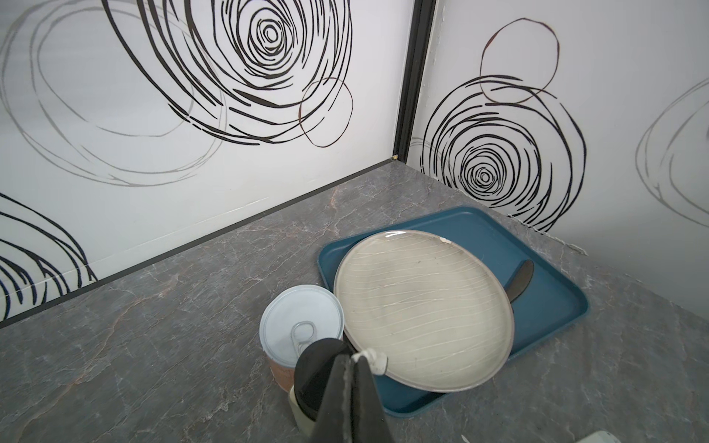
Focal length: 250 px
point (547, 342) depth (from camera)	284mm
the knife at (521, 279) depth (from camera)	336mm
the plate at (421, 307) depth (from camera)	295mm
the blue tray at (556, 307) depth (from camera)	311mm
